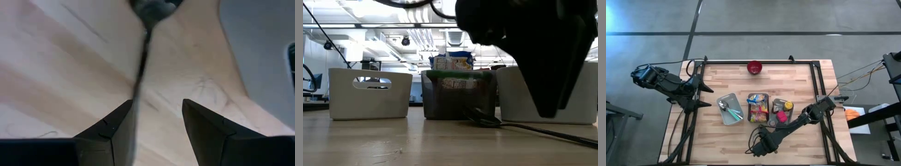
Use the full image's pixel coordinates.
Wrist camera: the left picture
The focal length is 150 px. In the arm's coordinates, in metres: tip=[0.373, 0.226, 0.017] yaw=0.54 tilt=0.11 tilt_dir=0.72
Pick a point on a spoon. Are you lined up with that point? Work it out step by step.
Spoon: pixel (141, 64)
Where the gripper would land: (156, 94)
Offset right in the picture ~ -0.011 m
Offset up in the picture ~ 0.028 m
Picture right, in the arm's axes = (cos(yaw), sin(yaw)) = (cos(0.54), sin(0.54)) = (0.858, 0.514)
Picture up, in the arm's axes = (-sin(yaw), cos(yaw)) = (-0.514, 0.858)
Move = offset right * picture right + offset up * picture up = -0.011 * (0.858, 0.514) + 0.028 * (-0.514, 0.858) = (-0.024, 0.018) m
Goal = tip + move = (0.373, 0.226) + (-0.024, 0.018) = (0.349, 0.244) m
Distance to move = sqrt((-0.024)**2 + 0.018**2) = 0.030 m
Lined up (within 0.02 m)? 0.030 >= 0.02, so no
